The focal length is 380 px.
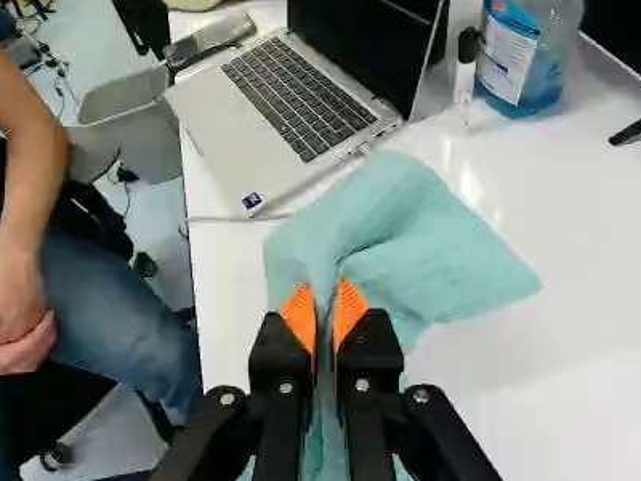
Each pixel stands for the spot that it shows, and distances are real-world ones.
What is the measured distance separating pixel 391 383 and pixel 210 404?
61 millimetres

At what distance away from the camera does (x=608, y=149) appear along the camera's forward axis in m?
0.374

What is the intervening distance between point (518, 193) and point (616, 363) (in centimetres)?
16.5

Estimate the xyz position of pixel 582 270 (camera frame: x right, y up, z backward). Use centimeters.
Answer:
(21.7, -2.5, -31.6)

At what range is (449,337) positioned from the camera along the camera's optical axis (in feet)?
1.014

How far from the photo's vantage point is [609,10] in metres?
0.364

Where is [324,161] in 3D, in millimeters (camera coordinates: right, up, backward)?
(5, 90, -432)

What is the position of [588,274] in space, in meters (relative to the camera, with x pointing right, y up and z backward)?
(0.220, -0.028, -0.312)

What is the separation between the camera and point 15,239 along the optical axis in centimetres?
55.3

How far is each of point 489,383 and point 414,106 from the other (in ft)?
0.987

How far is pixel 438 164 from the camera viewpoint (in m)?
0.409

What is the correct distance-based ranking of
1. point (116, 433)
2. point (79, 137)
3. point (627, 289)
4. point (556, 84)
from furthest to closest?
point (116, 433) → point (79, 137) → point (556, 84) → point (627, 289)

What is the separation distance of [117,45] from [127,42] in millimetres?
73

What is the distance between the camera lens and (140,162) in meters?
1.554

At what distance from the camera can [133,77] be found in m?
1.436

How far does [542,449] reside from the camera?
0.841ft

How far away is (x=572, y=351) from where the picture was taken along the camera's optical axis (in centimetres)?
28.4

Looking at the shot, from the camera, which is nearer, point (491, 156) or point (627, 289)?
point (627, 289)

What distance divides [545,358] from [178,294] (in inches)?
48.19

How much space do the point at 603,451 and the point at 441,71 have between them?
433 mm

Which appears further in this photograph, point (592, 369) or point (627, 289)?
point (627, 289)

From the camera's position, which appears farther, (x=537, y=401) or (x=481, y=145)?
(x=481, y=145)

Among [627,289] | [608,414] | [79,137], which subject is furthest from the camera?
[79,137]
